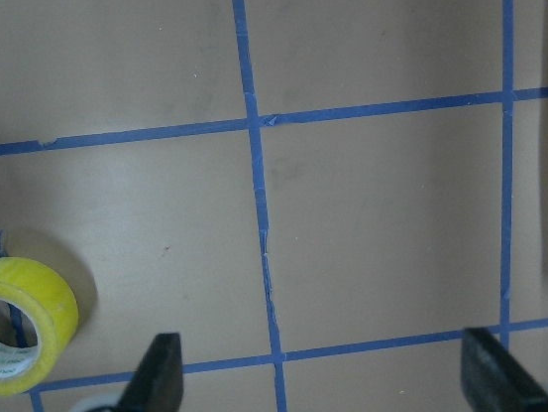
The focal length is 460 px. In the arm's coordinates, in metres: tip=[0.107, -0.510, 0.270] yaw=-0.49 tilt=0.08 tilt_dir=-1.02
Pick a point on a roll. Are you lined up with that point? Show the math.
Roll: at (16, 327)
Going straight down, the gripper lands at: (278, 195)
Error right in the image ≈ -0.260 m
Error up in the image ≈ -0.123 m
Image right, in the arm's axes = (cos(yaw), sin(yaw)) = (cos(-0.49), sin(-0.49)) = (0.882, -0.471)
Image up, in the arm's axes = (-sin(yaw), cos(yaw)) = (0.471, 0.882)
Move = error right × image right + error up × image up = -0.260 × (0.882, -0.471) + (-0.123) × (0.471, 0.882) = (-0.287, 0.014) m
New position = tip + move = (0.107, -0.510) + (-0.287, 0.014) = (-0.180, -0.496) m
Length of the move = √((-0.287)² + 0.014²) = 0.287 m
Lined up (within 0.02 m)? 0.287 ≥ 0.02, so no
